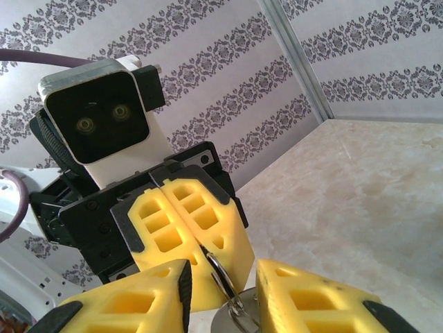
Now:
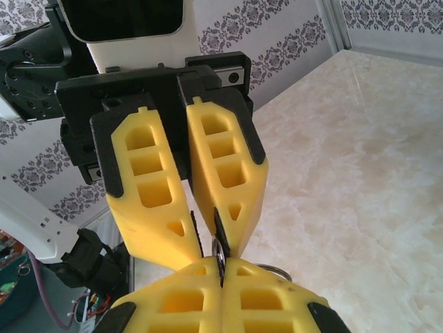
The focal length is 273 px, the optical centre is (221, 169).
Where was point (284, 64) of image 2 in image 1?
[279, 134]
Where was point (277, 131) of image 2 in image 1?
[280, 188]
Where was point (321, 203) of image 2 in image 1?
[334, 243]
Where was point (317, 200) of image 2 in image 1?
[330, 242]
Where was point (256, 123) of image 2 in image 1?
[258, 184]
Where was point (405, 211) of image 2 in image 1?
[417, 238]
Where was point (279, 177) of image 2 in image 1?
[289, 227]
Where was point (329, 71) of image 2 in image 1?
[319, 136]
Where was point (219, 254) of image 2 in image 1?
moved
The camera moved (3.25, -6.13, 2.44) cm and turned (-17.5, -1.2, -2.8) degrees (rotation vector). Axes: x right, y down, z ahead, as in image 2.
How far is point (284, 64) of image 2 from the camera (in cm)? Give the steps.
Same point in image 1: (279, 134)
Lens distortion: small
Corrected for the turn = (279, 134) rotated by (17.5, 1.2, 2.8) degrees = (295, 46)
Disparity in y = 46 − 64 = -18 px
Pixels from centre = 46 − 169 = -123 px
Depth = (focal length × move down − pixels from centre × move ahead) ÷ disparity = (273 × (-6.13) − (-123) × 2.44) ÷ (-18) = (-1673.49 − (-300.12)) ÷ (-18) = -1373.37 ÷ (-18) = 76.3 cm
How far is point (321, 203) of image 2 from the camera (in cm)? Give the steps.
Same point in image 1: (334, 243)
Lens distortion: small
Corrected for the turn = (334, 243) rotated by (17.5, 1.2, 2.8) degrees = (335, 164)
Disparity in y = 164 − 203 = -39 px
Pixels from centre = 164 − 169 = -5 px
Depth = (focal length × move down − pixels from centre × move ahead) ÷ disparity = (273 × (-6.13) − (-5) × 2.44) ÷ (-39) = (-1673.49 − (-12.2)) ÷ (-39) = -1661.29 ÷ (-39) = 42.6 cm
